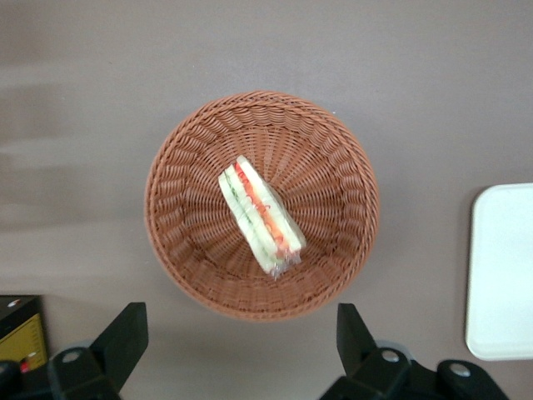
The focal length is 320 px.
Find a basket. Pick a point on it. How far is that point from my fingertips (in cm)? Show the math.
Where the fingertips would meet: pixel (244, 307), depth ≈ 16.3 cm
Basket: pixel (302, 150), depth ≈ 42.7 cm
Forward = object depth − fingertip depth = 42.7 − 16.3 = 26.4 cm
Right of the fingertips ≈ 5.7 cm
Down from the fingertips ≈ -12.4 cm
Total distance = √(forward² + right² + down²) = √(26.4² + 5.7² + (-12.4)²) = 29.7 cm
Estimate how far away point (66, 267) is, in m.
0.48
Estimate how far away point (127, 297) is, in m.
0.49
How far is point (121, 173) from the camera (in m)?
0.45
